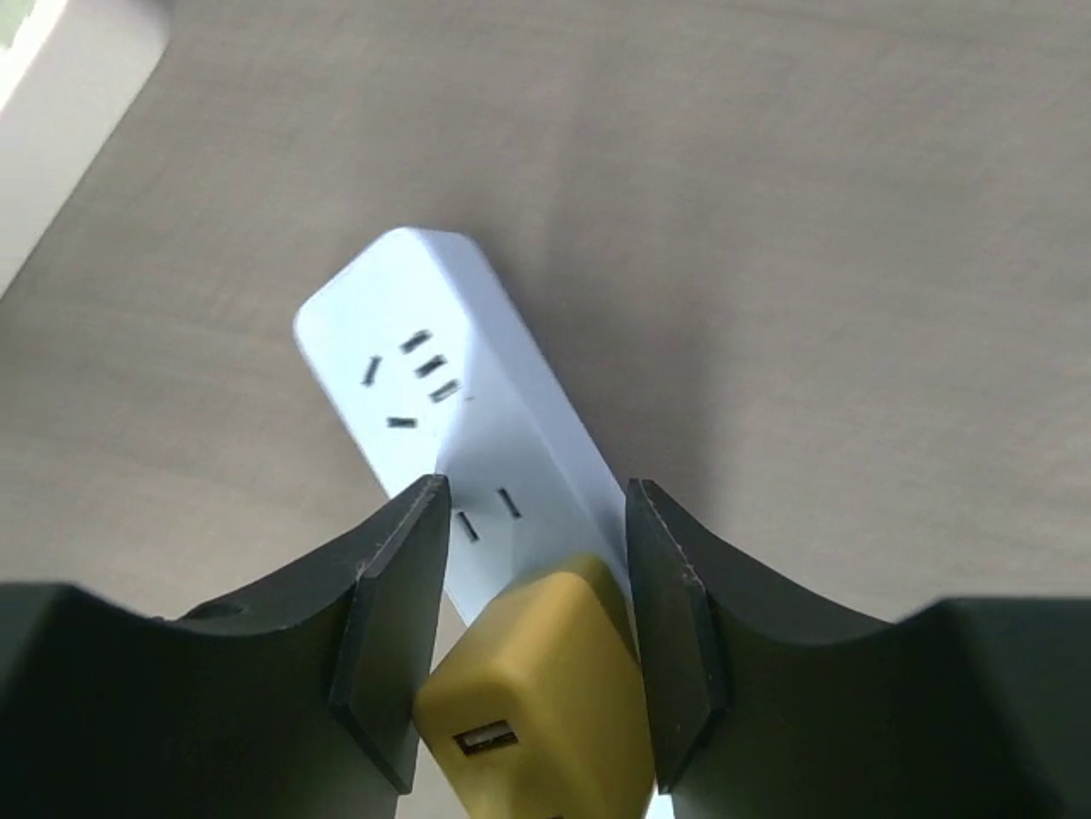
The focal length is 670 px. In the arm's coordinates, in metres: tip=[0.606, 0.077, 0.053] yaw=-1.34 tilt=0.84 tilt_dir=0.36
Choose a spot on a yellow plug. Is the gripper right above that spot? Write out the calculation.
Yellow plug: pixel (532, 717)
Where the gripper would land: (535, 489)
Error right in the image ≈ 0.009 m
Error up in the image ≈ -0.022 m
Image right, in the arm's axes = (cos(yaw), sin(yaw)) = (cos(-1.34), sin(-1.34)) = (0.229, -0.973)
Image up, in the arm's axes = (-sin(yaw), cos(yaw)) = (0.973, 0.229)
Move = error right × image right + error up × image up = 0.009 × (0.229, -0.973) + (-0.022) × (0.973, 0.229) = (-0.019, -0.014) m
Goal = tip + move = (0.606, 0.077) + (-0.019, -0.014) = (0.587, 0.063) m
Length of the move = √((-0.019)² + (-0.014)²) = 0.024 m
Lined up (within 0.02 m)? 0.024 ≥ 0.02, so no
